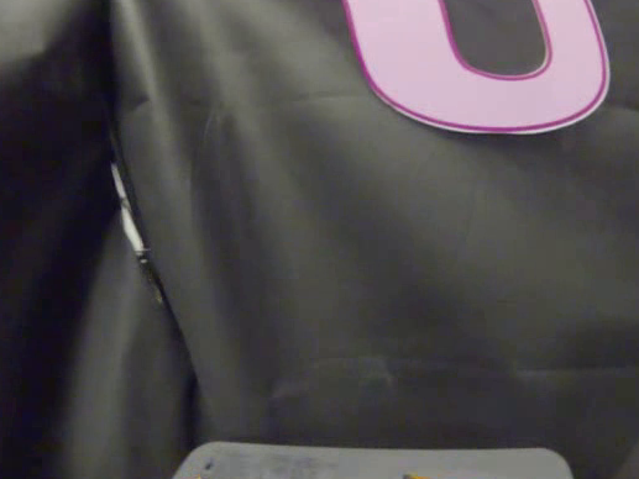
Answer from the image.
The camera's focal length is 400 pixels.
Work out how far the spot at (84, 241) is from the camera's viewpoint. Answer in a sentence. Answer: The spot at (84, 241) lies at roughly 29.7 cm from the camera.
Estimate the true distance between the spot at (579, 410) and the spot at (446, 224). Answer in a sentence. Answer: The straight-line distance between the spot at (579, 410) and the spot at (446, 224) is 25.5 cm.
What is the depth value of the spot at (446, 224)? Answer in a sentence. Answer: The distance from the camera to the spot at (446, 224) is 29.3 cm.
Depth-wise, how much farther is the spot at (579, 410) than the spot at (513, 142)? Answer in a sentence. Answer: The camera's distance to the spot at (579, 410) is greater than its distance to the spot at (513, 142) by 4.4 cm.
Measure the spot at (513, 142) to the spot at (399, 215), straight line. Answer in a sentence. Answer: The direct distance between the spot at (513, 142) and the spot at (399, 215) works out to 10.7 cm.
Distance of the spot at (430, 73) from the lens? Answer in a sentence. Answer: The depth of the spot at (430, 73) is 25.5 cm.
